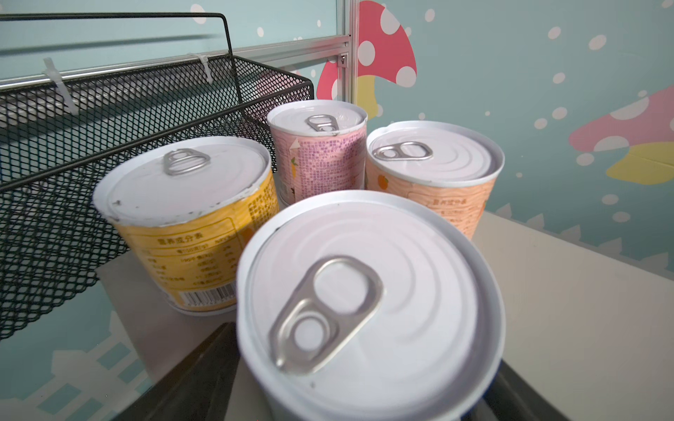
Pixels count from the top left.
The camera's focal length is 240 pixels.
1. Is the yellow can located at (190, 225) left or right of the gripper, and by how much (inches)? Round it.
Probably 2in to the left.
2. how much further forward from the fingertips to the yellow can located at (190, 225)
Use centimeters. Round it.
Looks like 2cm.
